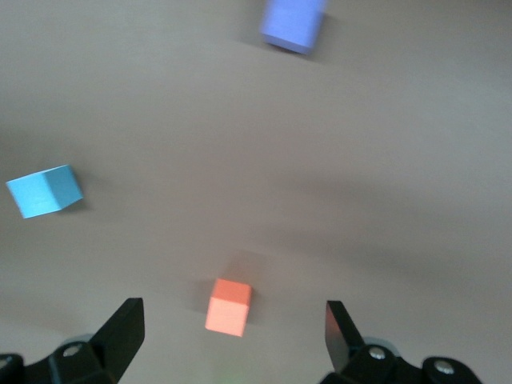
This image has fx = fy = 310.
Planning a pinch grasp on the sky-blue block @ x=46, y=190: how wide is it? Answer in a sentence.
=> The width of the sky-blue block @ x=46, y=190 is 62 mm.
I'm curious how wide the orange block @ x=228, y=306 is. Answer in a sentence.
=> The width across the orange block @ x=228, y=306 works out to 66 mm.
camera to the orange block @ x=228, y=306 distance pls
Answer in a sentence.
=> The range from the camera to the orange block @ x=228, y=306 is 499 mm.
